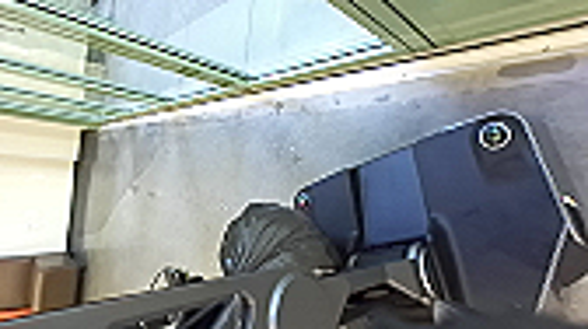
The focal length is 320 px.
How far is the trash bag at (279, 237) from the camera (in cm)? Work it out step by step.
Actual span ≈ 23.2 cm
Opposite edges: (224, 240), (322, 236)
Apparent span = √((322 − 224)² + (240 − 236)²) = 98 px
Distance from the camera = focal length × actual span / apparent span = 320 × 23.2 / 98 = 75.8 cm
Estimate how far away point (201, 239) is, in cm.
188.1
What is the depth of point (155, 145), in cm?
246.0
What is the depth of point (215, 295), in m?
0.313
